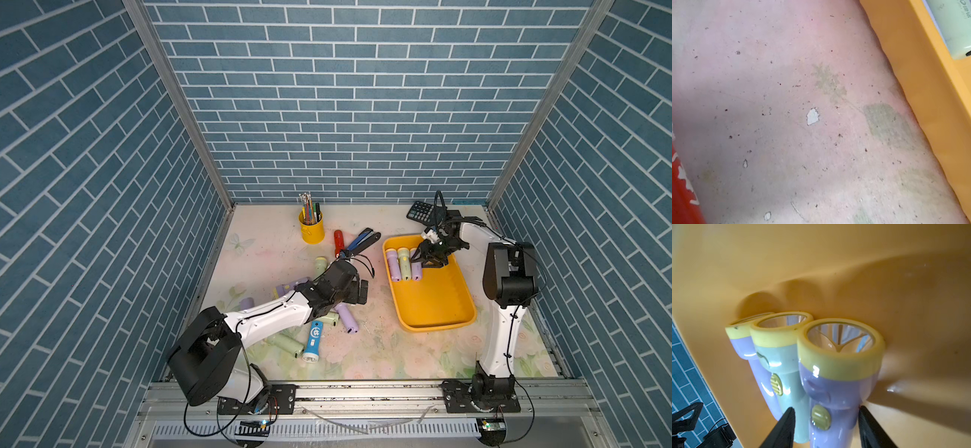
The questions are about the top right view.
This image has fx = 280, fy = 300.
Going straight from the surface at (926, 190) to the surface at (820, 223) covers 0.089 metres.
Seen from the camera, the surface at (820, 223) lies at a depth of 0.204 metres.
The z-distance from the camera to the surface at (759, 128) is 0.203 metres.
